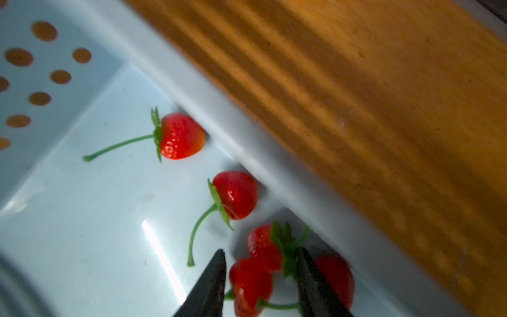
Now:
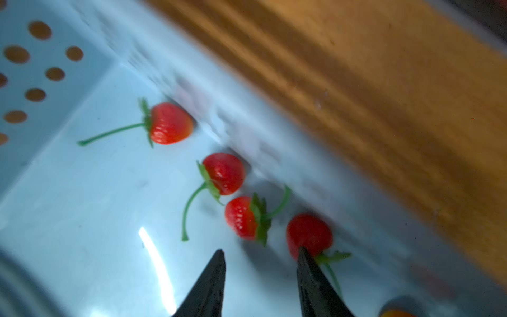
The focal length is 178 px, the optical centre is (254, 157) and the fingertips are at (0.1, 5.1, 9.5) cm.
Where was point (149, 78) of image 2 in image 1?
[159, 85]
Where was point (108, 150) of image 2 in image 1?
[114, 162]
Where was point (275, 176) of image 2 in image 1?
[293, 203]
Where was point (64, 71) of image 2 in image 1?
[70, 74]
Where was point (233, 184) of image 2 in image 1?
[245, 208]
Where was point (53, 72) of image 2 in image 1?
[58, 75]
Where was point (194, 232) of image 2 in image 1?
[200, 255]
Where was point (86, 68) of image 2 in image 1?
[94, 70]
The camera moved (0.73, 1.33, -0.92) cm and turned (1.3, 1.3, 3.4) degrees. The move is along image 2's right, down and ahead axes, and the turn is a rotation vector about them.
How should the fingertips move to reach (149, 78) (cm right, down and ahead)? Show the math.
Match in image 1: (159, 85)
Lens distortion: small
With the camera's turn undone = (159, 85) rotated by (-1.3, -1.3, -3.4) degrees = (151, 95)
Shift in y = 95 - 78 = 17 px
Pixels from centre = 95 - 157 = -62 px
Depth = (focal length · move down - pixels from centre · move ahead) / shift = (178 · 1.33 - (-62) · (-0.92)) / 17 = (236.74 - 57.04) / 17 = 179.7 / 17 = 10.6 cm
Right of the camera ≈ -6.3 cm
Down from the camera ≈ -4.4 cm
From the fingertips = (right, down, depth) - fingertips = (-6.3, -4.4, 10.6) - (0.1, 5.1, 9.5) = (-6.4, -9.5, 1.1) cm
Between the fingers? no
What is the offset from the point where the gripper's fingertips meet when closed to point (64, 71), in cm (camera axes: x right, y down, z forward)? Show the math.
Match in image 1: (70, 74)
Lens distortion: small
With the camera's turn undone = (70, 74) rotated by (-1.3, -1.3, -3.4) degrees = (59, 88)
Shift in y = 88 - 71 = 17 px
Pixels from centre = 88 - 157 = -69 px
Depth = (focal length · move down - pixels from centre · move ahead) / shift = (178 · 1.33 - (-69) · (-0.92)) / 17 = (236.74 - 63.48) / 17 = 173.26 / 17 = 10.2 cm
Right of the camera ≈ -10.9 cm
Down from the camera ≈ -4.6 cm
From the fingertips = (right, down, depth) - fingertips = (-10.9, -4.6, 10.2) - (0.1, 5.1, 9.5) = (-11.0, -9.7, 0.7) cm
Between the fingers? no
